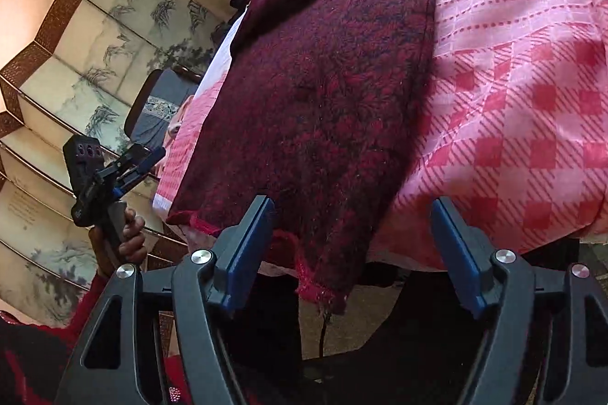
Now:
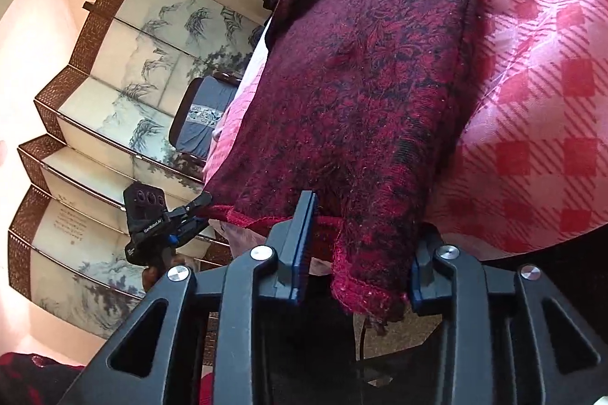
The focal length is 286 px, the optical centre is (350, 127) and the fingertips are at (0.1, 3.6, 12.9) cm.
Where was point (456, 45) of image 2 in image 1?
[401, 116]
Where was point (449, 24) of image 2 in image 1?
[398, 94]
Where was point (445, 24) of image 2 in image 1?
[395, 92]
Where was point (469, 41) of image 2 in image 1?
[413, 108]
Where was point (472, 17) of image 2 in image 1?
[418, 85]
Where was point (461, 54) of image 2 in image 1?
[404, 122]
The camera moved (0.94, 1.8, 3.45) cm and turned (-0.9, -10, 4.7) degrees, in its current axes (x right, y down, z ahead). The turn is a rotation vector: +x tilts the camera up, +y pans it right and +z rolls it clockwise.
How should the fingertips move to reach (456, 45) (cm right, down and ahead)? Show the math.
Same point in image 1: (401, 116)
Lens distortion: too large to triangulate
Depth ≈ 11.1 cm
Right of the camera ≈ 4.4 cm
Down from the camera ≈ -3.5 cm
From the fingertips = (right, down, depth) - fingertips = (4.4, -3.5, 11.1) - (0.1, 3.6, 12.9) = (4.3, -7.1, -1.8) cm
Would closing now pinch that exact spot? no
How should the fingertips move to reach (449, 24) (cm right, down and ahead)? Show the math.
Same point in image 1: (398, 94)
Lens distortion: too large to triangulate
Depth ≈ 11.7 cm
Right of the camera ≈ 4.5 cm
Down from the camera ≈ -4.6 cm
From the fingertips = (right, down, depth) - fingertips = (4.5, -4.6, 11.7) - (0.1, 3.6, 12.9) = (4.4, -8.2, -1.2) cm
Would closing now pinch that exact spot? no
